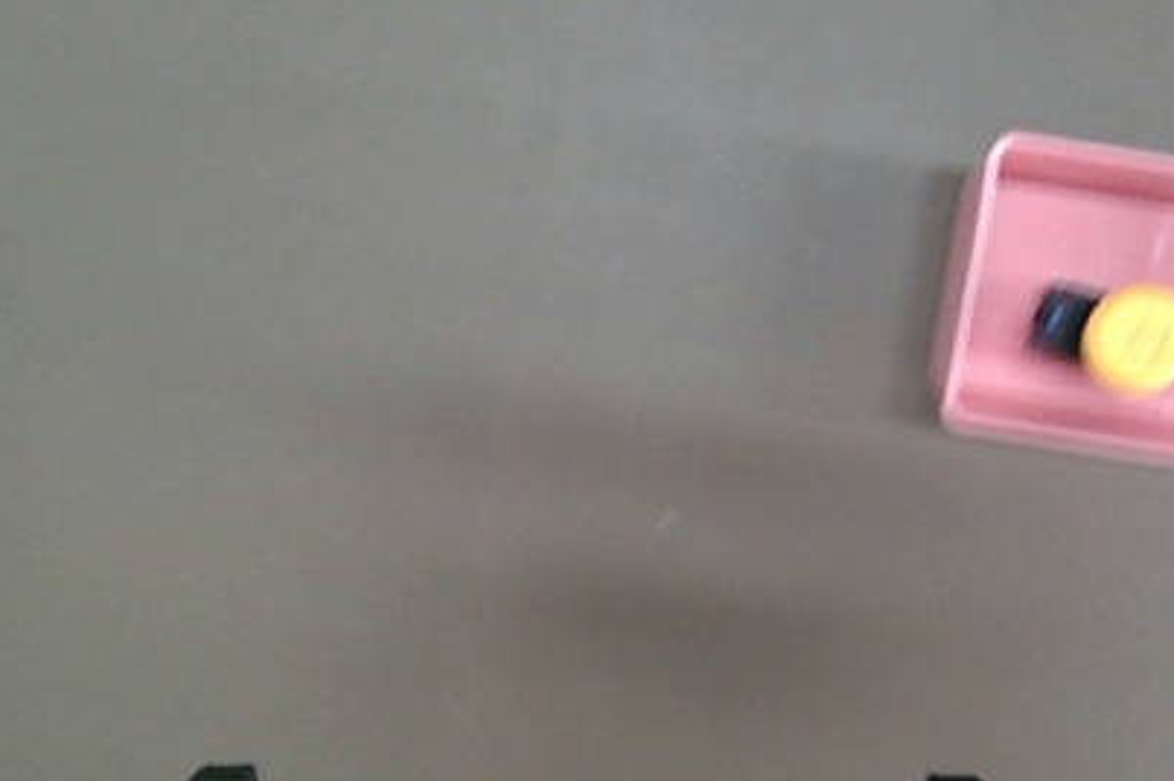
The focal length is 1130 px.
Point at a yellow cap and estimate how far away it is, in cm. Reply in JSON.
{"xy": [1140, 330], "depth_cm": 40.7}
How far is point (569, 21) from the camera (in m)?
0.475
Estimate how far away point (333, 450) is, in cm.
50.1
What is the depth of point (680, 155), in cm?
48.2
